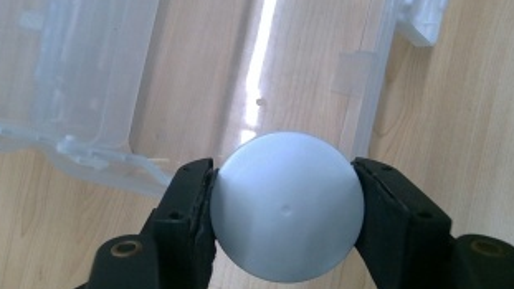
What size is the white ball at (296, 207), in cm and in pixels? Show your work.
Physical size ≈ 3.8 cm
Edge pixels: (210, 207), (362, 207)
Size in the image = 362 - 210 = 152 px
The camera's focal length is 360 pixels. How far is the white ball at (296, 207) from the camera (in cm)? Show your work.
Depth = focal length * physical size / size in the image = 360 * 3.8 / 152 = 9.0 cm
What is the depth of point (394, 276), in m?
0.076
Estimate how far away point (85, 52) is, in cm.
31.6
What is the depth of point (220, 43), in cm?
29.7
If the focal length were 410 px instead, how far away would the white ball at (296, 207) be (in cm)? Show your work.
Depth = focal length * physical size / size in the image = 410 * 3.8 / 152 = 10.2 cm
